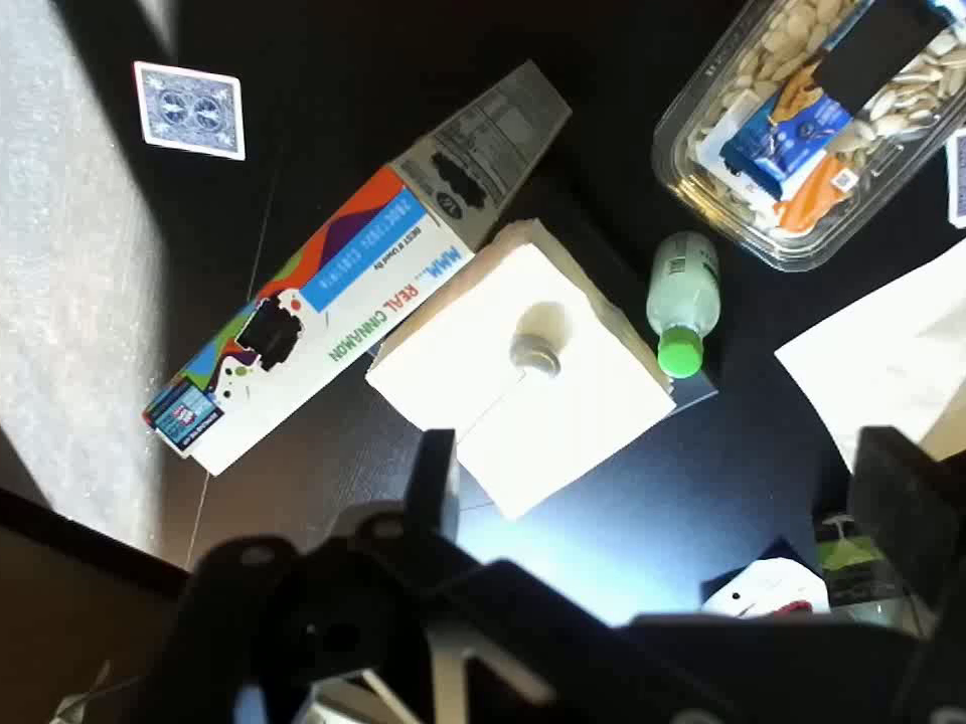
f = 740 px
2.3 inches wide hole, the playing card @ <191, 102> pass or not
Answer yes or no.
no
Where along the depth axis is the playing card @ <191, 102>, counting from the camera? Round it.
Looks like 0.59 meters.
